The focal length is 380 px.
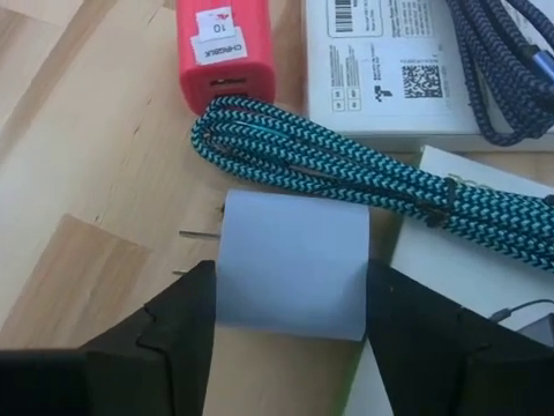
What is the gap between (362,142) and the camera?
12.9 cm

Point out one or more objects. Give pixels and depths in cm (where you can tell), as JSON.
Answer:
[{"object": "smooth pale-blue charger block", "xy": [294, 265], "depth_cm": 10.8}, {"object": "braided teal cable", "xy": [390, 190]}]

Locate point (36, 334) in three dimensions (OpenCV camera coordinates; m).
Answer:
(-0.083, 0.044, 0.123)

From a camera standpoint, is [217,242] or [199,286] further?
[217,242]

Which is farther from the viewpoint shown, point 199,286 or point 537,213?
point 537,213

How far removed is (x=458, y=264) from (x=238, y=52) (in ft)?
0.312

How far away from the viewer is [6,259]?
13.0 cm

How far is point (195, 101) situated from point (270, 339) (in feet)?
0.281

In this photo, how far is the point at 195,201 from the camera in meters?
0.137

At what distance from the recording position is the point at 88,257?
5.15 inches

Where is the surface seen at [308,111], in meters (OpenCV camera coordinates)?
(0.010, -0.032, 0.126)

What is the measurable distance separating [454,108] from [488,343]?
3.37 inches

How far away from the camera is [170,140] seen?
144 mm

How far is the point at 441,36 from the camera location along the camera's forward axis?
13.2cm

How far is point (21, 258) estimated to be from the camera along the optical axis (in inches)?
5.13

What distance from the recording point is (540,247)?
0.109m

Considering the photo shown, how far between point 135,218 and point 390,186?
8.9cm

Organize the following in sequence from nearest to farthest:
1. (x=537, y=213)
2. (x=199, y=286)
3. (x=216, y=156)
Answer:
(x=199, y=286), (x=537, y=213), (x=216, y=156)
